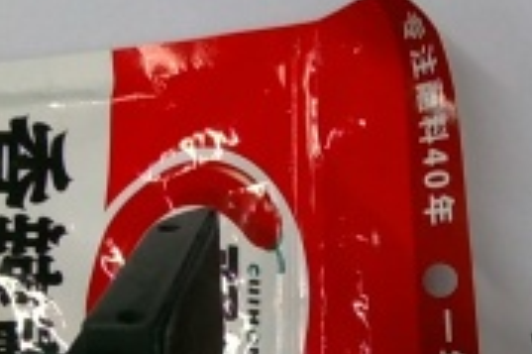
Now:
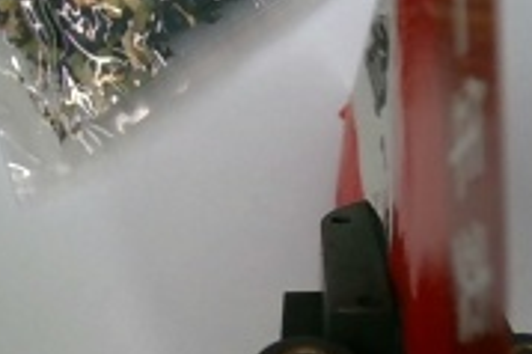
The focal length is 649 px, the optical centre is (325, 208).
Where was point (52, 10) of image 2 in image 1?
out of view
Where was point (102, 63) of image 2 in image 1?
out of view
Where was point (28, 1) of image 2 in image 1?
out of view
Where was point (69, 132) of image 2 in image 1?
out of view
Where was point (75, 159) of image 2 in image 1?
out of view
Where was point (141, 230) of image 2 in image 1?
out of view
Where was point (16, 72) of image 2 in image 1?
out of view
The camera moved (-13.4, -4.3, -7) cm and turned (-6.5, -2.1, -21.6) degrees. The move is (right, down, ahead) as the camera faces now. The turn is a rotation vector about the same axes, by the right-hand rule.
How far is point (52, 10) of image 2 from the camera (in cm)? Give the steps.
Same point in image 1: out of view, so can't triangulate
Depth ≈ 26.2 cm
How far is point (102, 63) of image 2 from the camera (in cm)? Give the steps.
Same point in image 1: out of view, so can't triangulate
Depth ≈ 26.1 cm
